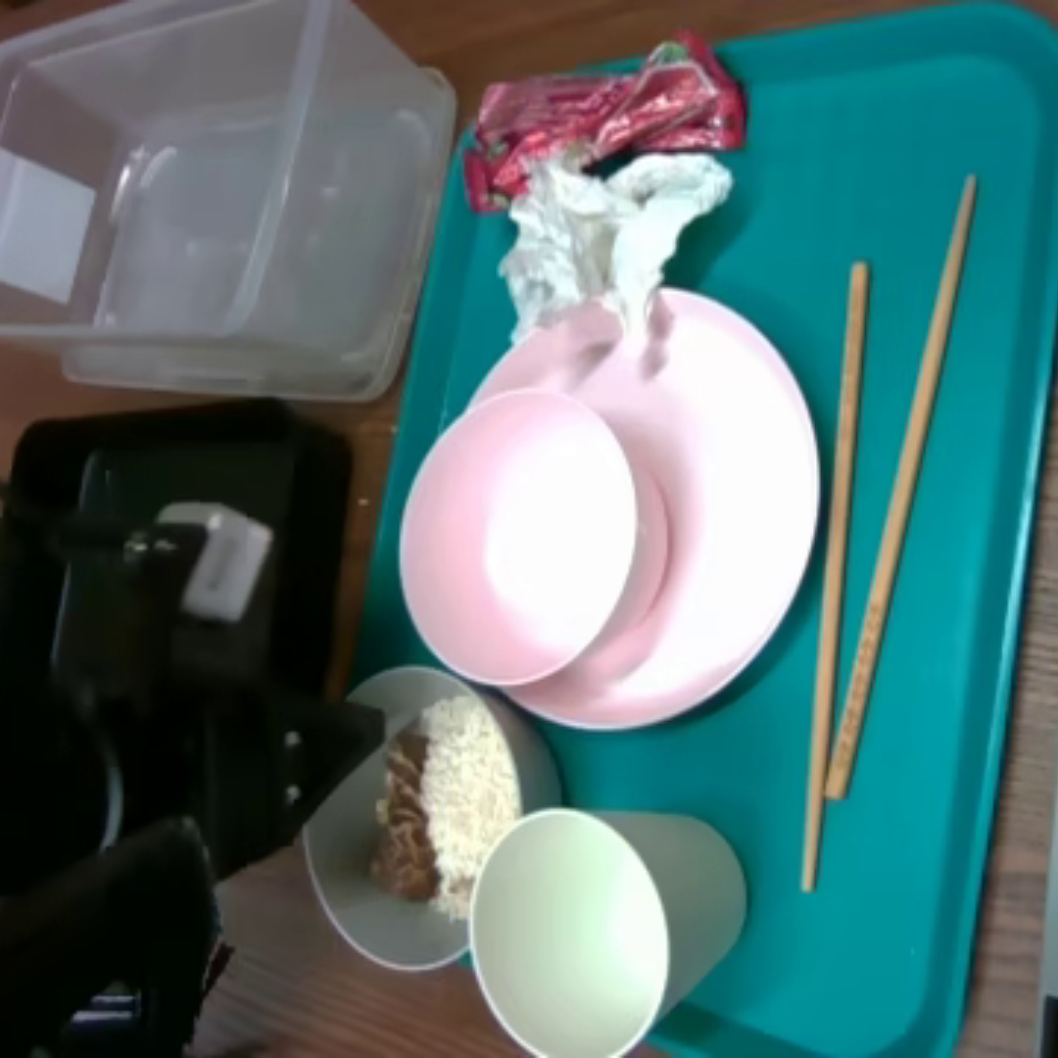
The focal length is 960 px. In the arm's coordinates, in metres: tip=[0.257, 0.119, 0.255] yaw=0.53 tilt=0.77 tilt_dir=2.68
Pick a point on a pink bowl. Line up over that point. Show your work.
Pink bowl: pixel (518, 539)
Spot straight below the gripper: (1023, 760)
Gap right in the image ≈ -0.203 m
Gap up in the image ≈ 0.090 m
Image right, in the arm's axes = (cos(yaw), sin(yaw)) = (cos(0.53), sin(0.53)) = (0.863, 0.506)
Image up, in the arm's axes = (-sin(yaw), cos(yaw)) = (-0.506, 0.863)
Move = gap right × image right + gap up × image up = -0.203 × (0.863, 0.506) + 0.090 × (-0.506, 0.863) = (-0.221, -0.025) m
Goal = tip + move = (0.257, 0.119) + (-0.221, -0.025) = (0.036, 0.094) m
Length of the move = √((-0.221)² + (-0.025)²) = 0.222 m
Lined up already (within 0.02 m)? 0.222 ≥ 0.02, so no
